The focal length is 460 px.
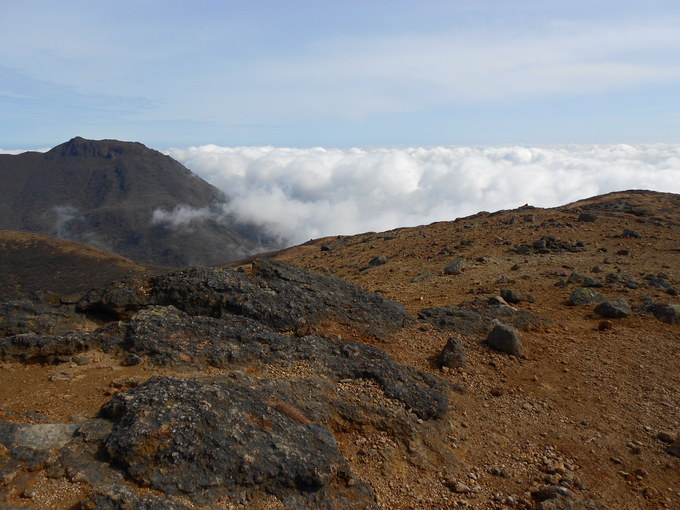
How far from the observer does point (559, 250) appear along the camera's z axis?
77.0ft

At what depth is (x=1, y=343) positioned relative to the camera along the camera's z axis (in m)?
8.35

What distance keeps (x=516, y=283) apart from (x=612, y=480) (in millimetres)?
11215

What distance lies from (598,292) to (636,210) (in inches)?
732

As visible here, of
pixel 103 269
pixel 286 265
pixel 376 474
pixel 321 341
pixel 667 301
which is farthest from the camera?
pixel 103 269

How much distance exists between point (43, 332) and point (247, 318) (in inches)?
163

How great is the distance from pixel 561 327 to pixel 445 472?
26.6 feet

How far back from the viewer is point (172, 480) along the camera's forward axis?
5.54m

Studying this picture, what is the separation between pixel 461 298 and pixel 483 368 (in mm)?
5928

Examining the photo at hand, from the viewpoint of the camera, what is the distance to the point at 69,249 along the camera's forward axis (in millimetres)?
60406

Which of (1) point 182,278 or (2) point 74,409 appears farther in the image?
(1) point 182,278

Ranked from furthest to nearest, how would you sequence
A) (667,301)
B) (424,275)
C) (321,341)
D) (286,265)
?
(424,275) > (667,301) > (286,265) > (321,341)

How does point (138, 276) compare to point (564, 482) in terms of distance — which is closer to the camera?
point (564, 482)

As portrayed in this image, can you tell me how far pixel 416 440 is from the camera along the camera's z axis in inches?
310

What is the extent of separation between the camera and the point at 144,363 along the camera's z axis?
27.5ft

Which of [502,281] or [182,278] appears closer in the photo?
[182,278]

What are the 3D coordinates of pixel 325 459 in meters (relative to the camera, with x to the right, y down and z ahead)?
(-0.21, 2.92, 6.54)

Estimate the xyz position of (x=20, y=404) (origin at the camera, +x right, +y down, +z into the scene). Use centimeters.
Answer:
(-476, 223, 683)

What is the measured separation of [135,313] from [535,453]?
874 centimetres

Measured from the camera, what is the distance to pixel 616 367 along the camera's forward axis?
1148 centimetres

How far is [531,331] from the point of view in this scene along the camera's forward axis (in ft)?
43.4

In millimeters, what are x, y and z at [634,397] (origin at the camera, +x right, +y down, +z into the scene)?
(6606, 3196, 10281)

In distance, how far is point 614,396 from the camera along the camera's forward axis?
10.3 metres
